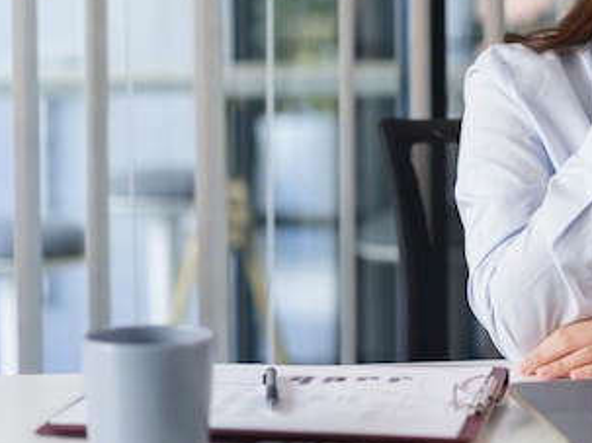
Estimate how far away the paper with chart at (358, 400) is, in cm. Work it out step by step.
Edge pixels: (210, 400), (500, 400)
Physical span across the view ≈ 20.9 cm
Apparent span = 500 - 210 = 290 px
Focal length ≈ 2780 px
Depth = focal length * physical span / apparent span = 2780 * 20.9 / 290 = 200.4 cm
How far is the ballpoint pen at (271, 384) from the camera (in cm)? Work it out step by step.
Edge pixels: (268, 366), (272, 407)
Physical span across the view ≈ 3.0 cm
Apparent span = sqrt((272 - 268)^2 + (407 - 366)^2) = 41 px
Depth = focal length * physical span / apparent span = 2780 * 3.0 / 41 = 203.4 cm
